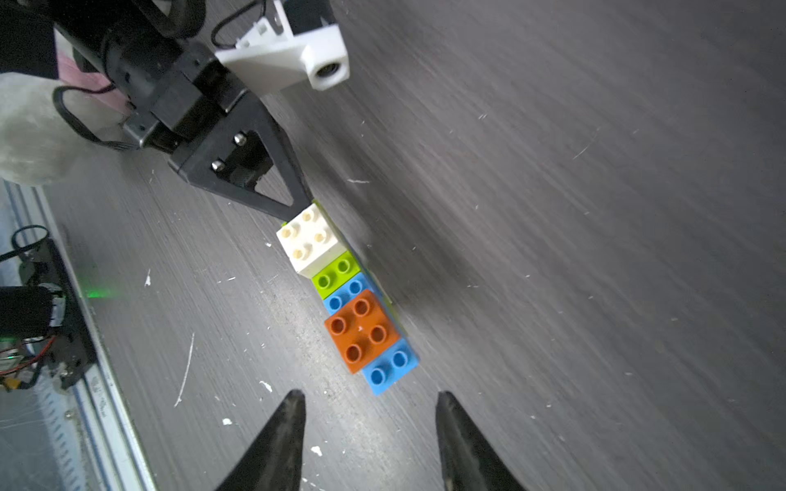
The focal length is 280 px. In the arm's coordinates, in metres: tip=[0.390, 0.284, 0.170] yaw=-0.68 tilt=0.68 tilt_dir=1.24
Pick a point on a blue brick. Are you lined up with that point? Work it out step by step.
Blue brick: at (394, 363)
Where the gripper would land, going straight down: (436, 341)
Offset right in the picture ≈ -0.015 m
Offset up in the picture ≈ 0.001 m
Picture right, in the arm's axes = (cos(yaw), sin(yaw)) = (cos(-0.68), sin(-0.68)) = (0.778, -0.629)
Picture up, in the arm's axes = (-sin(yaw), cos(yaw)) = (0.629, 0.778)
Move = offset right × picture right + offset up × picture up = -0.015 × (0.778, -0.629) + 0.001 × (0.629, 0.778) = (-0.011, 0.010) m
New position = tip + move = (0.390, 0.284) + (-0.011, 0.010) = (0.379, 0.294) m
Distance to move = √((-0.011)² + 0.010²) = 0.015 m
Lined up (within 0.02 m)? 0.015 < 0.02, so yes
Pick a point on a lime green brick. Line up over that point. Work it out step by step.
Lime green brick: at (345, 266)
Where the gripper would land, going straight down: (436, 341)
Offset right in the picture ≈ -0.049 m
Offset up in the picture ≈ 0.052 m
Picture right, in the arm's axes = (cos(yaw), sin(yaw)) = (cos(-0.68), sin(-0.68)) = (0.778, -0.629)
Picture up, in the arm's axes = (-sin(yaw), cos(yaw)) = (0.629, 0.778)
Move = offset right × picture right + offset up × picture up = -0.049 × (0.778, -0.629) + 0.052 × (0.629, 0.778) = (-0.005, 0.071) m
New position = tip + move = (0.390, 0.284) + (-0.005, 0.071) = (0.385, 0.355) m
Distance to move = √((-0.005)² + 0.071²) = 0.071 m
Lined up before moving (within 0.02 m)? 0.071 ≥ 0.02, so no
